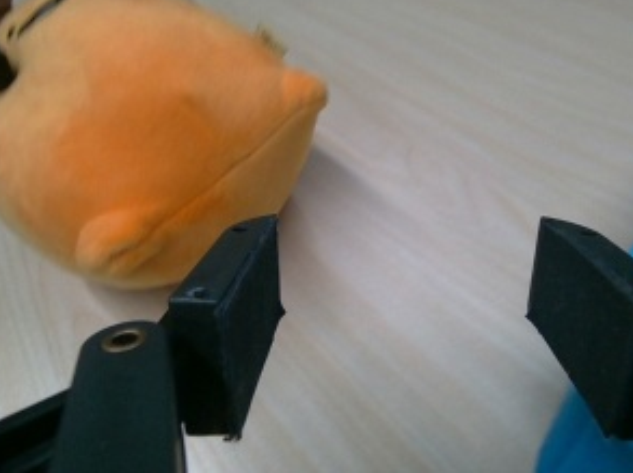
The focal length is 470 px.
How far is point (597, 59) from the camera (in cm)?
32.7
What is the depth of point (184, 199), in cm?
16.2
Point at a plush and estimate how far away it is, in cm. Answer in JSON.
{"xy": [130, 139], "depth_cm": 15.6}
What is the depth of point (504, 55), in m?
0.334
